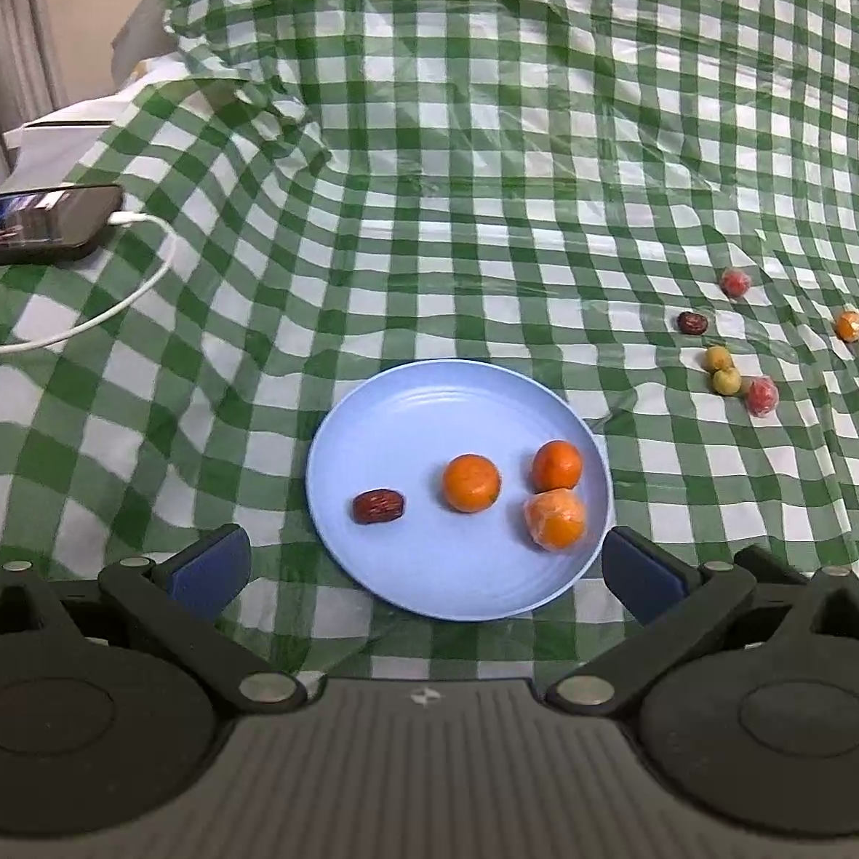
If you walked around to the far side and faced the camera, would the yellow-green round fruit seen at [726, 381] be on your right or left relative to the wrinkled dark red date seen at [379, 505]? Answer in JSON. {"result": "left"}
If this photo were mirrored horizontally, would the wrinkled dark red date appear to the left or right of the yellow-green round fruit seen at [726, 381]? Answer in JSON. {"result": "right"}
